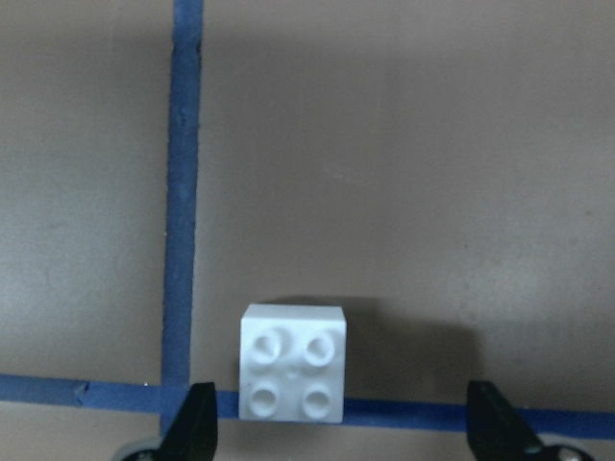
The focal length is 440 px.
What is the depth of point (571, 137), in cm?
15.3
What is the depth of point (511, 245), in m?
0.157
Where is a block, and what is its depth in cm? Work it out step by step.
Location: (293, 345)
Edges: (290, 421), (294, 306)
Size in pixels = √((294 − 290)² + (421 − 306)²) = 115 px
Physical size ≈ 3.7 cm
Distance from the camera = focal length × physical size ÷ size in pixels = 440 × 3.7 ÷ 115 = 14.2 cm
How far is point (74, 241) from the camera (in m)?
0.159
